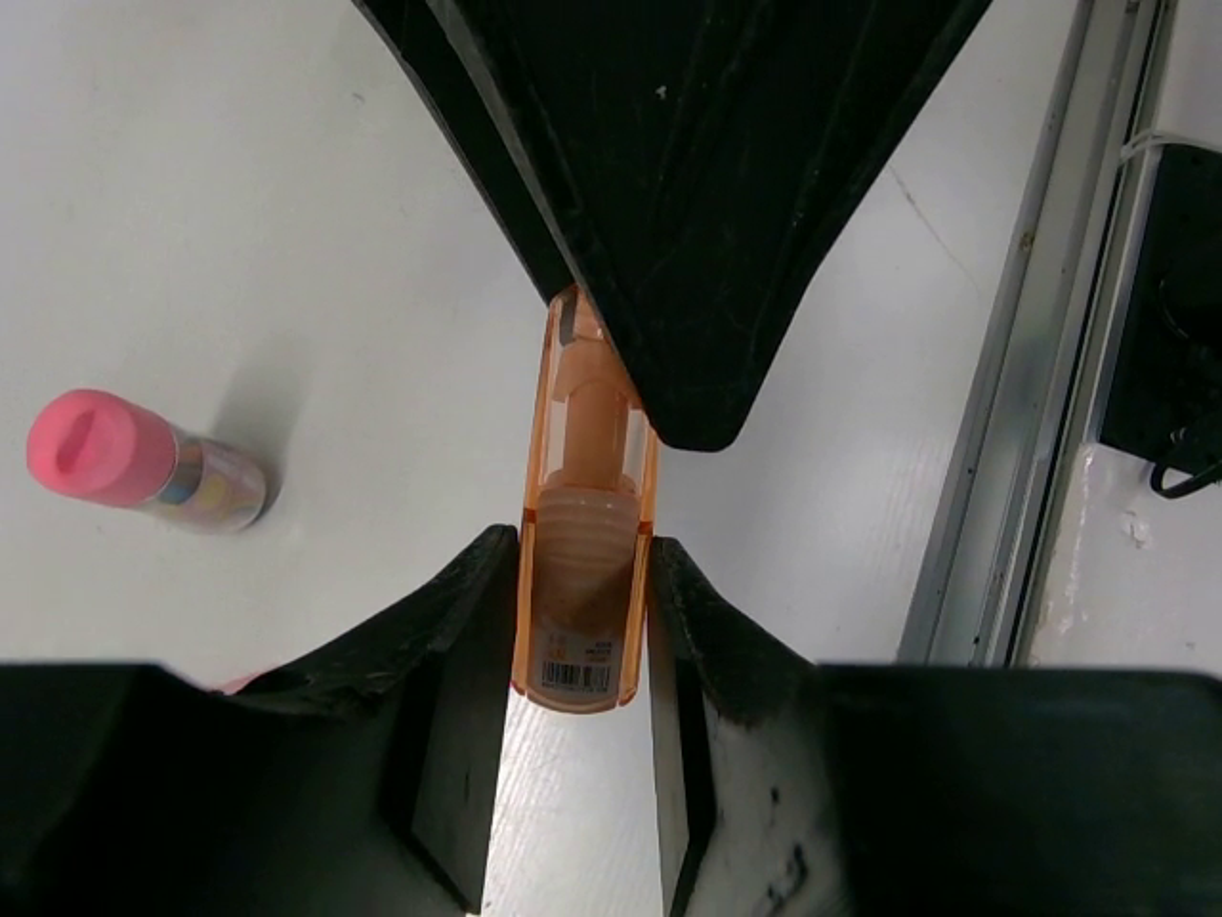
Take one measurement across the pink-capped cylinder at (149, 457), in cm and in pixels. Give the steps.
True size ≈ 3.9 cm
Endpoints: (135, 509), (161, 417)
Size in the image = √((161 − 135)² + (509 − 417)²) = 96 px
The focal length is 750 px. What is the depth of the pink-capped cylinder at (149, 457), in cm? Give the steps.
Distance from the camera = focal length × true size / size in the image = 750 × 3.9 / 96 = 30.5 cm
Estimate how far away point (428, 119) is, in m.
0.449
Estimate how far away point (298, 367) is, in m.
0.415
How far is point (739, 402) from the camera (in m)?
0.113
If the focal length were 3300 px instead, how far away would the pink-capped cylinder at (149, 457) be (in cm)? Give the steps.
Distance from the camera = focal length × true size / size in the image = 3300 × 3.9 / 96 = 134.1 cm
